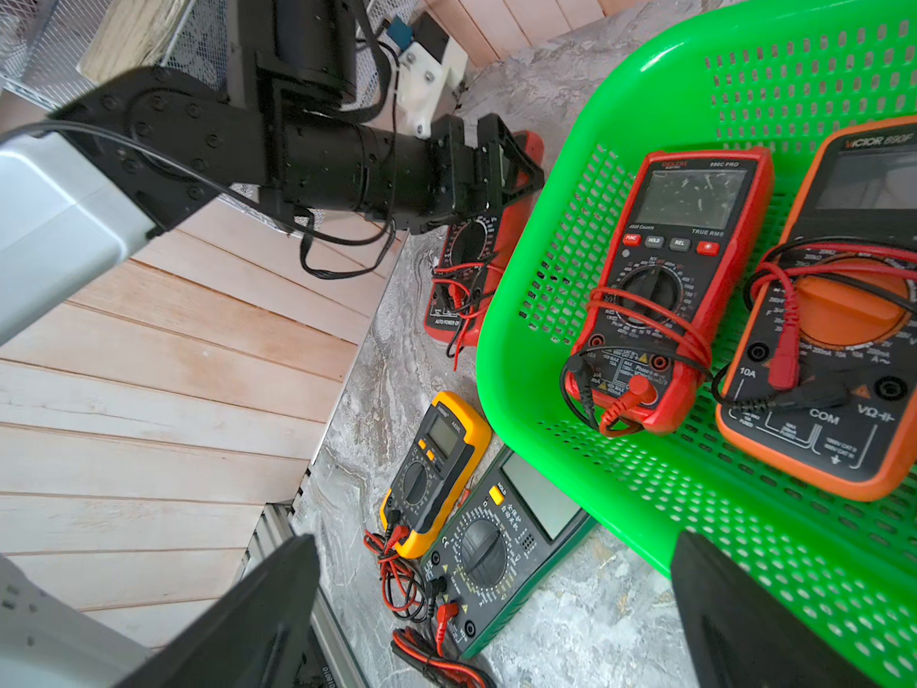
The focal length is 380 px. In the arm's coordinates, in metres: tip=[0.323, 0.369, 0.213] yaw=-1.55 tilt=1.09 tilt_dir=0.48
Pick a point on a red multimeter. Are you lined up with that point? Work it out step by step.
Red multimeter: at (698, 202)
Going straight down, the gripper lands at: (650, 553)
Gap right in the picture ≈ 0.047 m
Gap up in the picture ≈ 0.182 m
Picture right, in the arm's axes = (cos(yaw), sin(yaw)) = (cos(-1.55), sin(-1.55)) = (0.021, -1.000)
Picture up, in the arm's axes = (-sin(yaw), cos(yaw)) = (1.000, 0.021)
Move = gap right × picture right + gap up × picture up = 0.047 × (0.021, -1.000) + 0.182 × (1.000, 0.021) = (0.183, -0.043) m
New position = tip + move = (0.323, 0.369) + (0.183, -0.043) = (0.506, 0.326) m
Length of the move = √(0.183² + (-0.043)²) = 0.188 m
Lined up (within 0.02 m)? 0.188 ≥ 0.02, so no
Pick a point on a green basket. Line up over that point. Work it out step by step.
Green basket: at (767, 73)
Going straight down, the gripper lands at: (650, 553)
Gap right in the picture ≈ 0.099 m
Gap up in the picture ≈ 0.232 m
Picture right, in the arm's axes = (cos(yaw), sin(yaw)) = (cos(-1.55), sin(-1.55)) = (0.021, -1.000)
Picture up, in the arm's axes = (-sin(yaw), cos(yaw)) = (1.000, 0.021)
Move = gap right × picture right + gap up × picture up = 0.099 × (0.021, -1.000) + 0.232 × (1.000, 0.021) = (0.234, -0.094) m
New position = tip + move = (0.323, 0.369) + (0.234, -0.094) = (0.557, 0.275) m
Length of the move = √(0.234² + (-0.094)²) = 0.252 m
Lined up before moving (within 0.02 m)? 0.252 ≥ 0.02, so no
